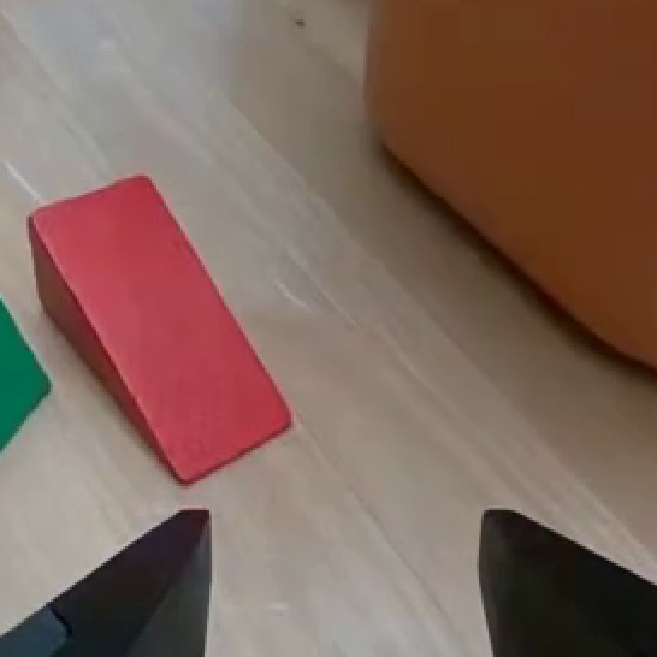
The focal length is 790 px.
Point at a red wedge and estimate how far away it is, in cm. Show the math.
Location: (152, 326)
Opposite edges: (70, 197), (230, 464)
Size in pixels = √((230 − 70)² + (464 − 197)²) = 311 px
True size ≈ 6.5 cm
Depth = focal length × true size / size in pixels = 790 × 6.5 / 311 = 16.5 cm
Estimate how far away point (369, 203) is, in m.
0.218
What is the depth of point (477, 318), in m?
0.194
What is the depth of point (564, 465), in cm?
16.9
